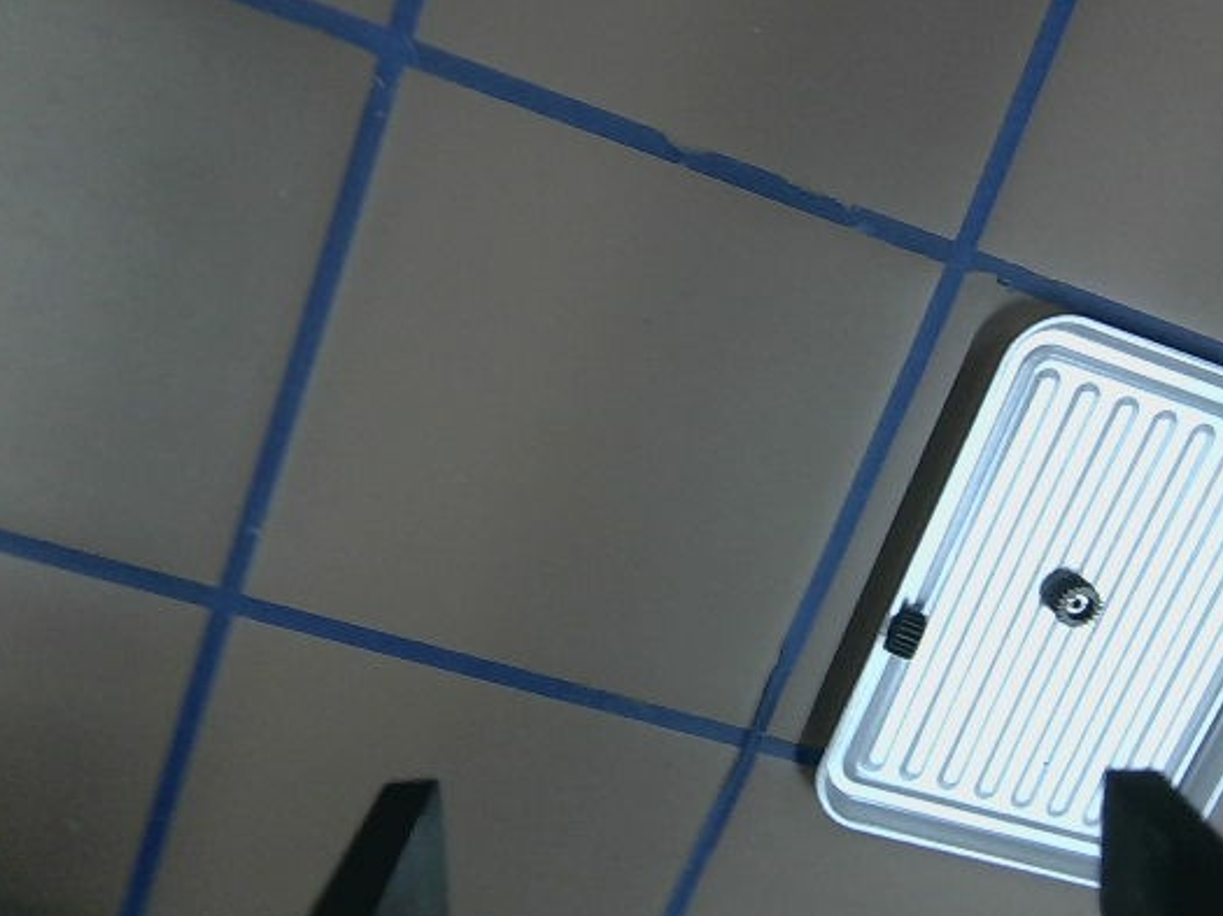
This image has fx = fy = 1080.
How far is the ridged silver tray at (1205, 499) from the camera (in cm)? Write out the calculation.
Physical size: about 25.8 cm
Edges: (993, 860), (1218, 368)
Apparent size = sqrt((1218 - 993)^2 + (860 - 368)^2) = 541 px
Distance from the camera = focal length * physical size / apparent size = 1080 * 25.8 / 541 = 51.5 cm
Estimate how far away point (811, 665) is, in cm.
49.7
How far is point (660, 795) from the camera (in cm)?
50.7
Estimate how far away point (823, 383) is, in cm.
46.1
